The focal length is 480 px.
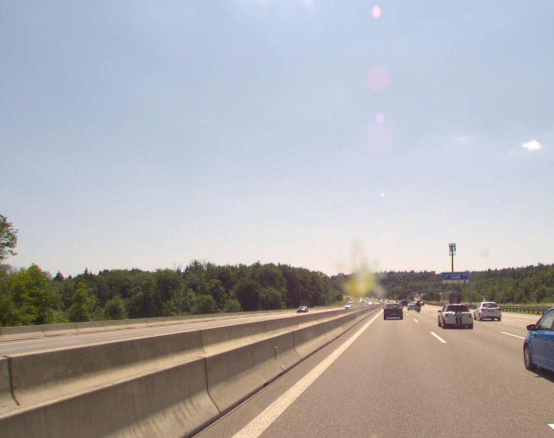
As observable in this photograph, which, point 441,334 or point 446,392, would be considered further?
point 441,334

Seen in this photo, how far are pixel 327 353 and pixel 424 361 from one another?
365 cm

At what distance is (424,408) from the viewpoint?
626 centimetres

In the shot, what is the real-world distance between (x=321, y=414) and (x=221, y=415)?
4.47 ft

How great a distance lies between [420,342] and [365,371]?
752 cm

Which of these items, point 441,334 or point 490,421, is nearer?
point 490,421

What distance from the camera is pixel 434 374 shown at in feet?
29.8

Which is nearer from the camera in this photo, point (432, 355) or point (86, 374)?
point (86, 374)

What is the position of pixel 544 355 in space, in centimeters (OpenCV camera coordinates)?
(528, 258, 830)

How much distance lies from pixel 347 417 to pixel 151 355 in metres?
5.18

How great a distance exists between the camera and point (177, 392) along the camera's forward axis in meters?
5.80

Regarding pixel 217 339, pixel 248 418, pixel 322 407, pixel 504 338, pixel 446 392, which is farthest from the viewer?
pixel 504 338

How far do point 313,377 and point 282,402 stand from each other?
2493 mm

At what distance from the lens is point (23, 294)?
89901 millimetres

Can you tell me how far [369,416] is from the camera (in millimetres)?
5940

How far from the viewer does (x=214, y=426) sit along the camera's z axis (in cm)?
593

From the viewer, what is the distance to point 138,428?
15.9 feet

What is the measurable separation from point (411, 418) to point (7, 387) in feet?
16.6

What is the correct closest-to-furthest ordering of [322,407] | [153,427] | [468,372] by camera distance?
[153,427] → [322,407] → [468,372]

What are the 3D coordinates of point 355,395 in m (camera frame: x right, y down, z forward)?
(1.30, 2.83, 7.46)

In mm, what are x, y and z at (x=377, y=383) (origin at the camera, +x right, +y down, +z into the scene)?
(1907, 3036, 8520)

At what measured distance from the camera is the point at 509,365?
33.0ft

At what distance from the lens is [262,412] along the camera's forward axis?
6657 mm
